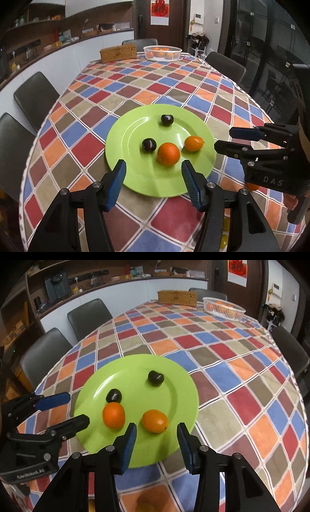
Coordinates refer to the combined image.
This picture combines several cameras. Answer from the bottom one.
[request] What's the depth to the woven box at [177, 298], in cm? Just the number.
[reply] 56.3
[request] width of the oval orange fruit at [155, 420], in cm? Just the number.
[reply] 3.8
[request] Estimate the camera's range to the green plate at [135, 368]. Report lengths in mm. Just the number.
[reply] 242
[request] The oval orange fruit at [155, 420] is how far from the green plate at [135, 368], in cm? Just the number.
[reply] 13.1
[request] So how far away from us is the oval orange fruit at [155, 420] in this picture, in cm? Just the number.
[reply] 15.4
